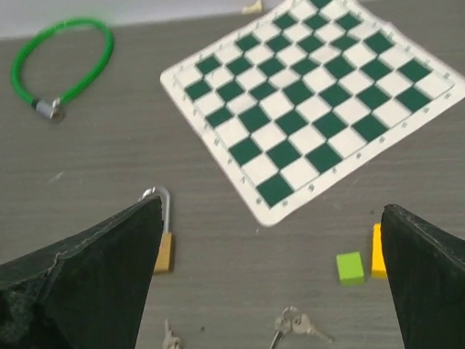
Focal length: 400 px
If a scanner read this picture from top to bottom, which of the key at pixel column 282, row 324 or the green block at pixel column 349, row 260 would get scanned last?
the key
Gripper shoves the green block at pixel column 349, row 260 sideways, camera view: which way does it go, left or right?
right
